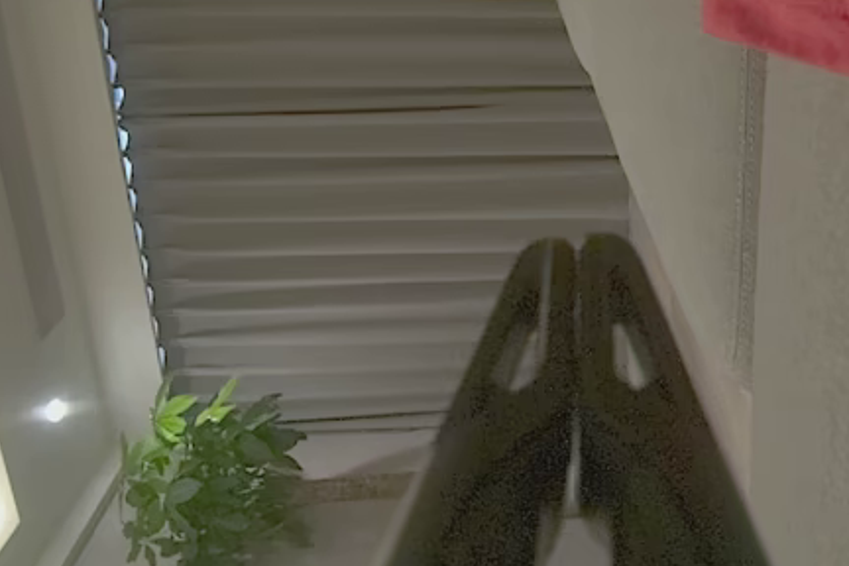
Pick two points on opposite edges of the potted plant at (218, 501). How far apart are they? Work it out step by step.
Physical size: about 63.0 cm
Edge pixels: (122, 507), (299, 497)
Size in the image = sqrt((299 - 122)^2 + (507 - 497)^2) = 177 px
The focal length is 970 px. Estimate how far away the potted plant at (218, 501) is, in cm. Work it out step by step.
Distance = focal length * physical size / size in the image = 970 * 63.0 / 177 = 345.3 cm
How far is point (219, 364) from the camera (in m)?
4.337
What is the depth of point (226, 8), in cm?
385.3
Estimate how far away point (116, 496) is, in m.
4.196
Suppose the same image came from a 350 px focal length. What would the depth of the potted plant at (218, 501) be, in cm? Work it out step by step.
Distance = focal length * physical size / size in the image = 350 * 63.0 / 177 = 124.6 cm
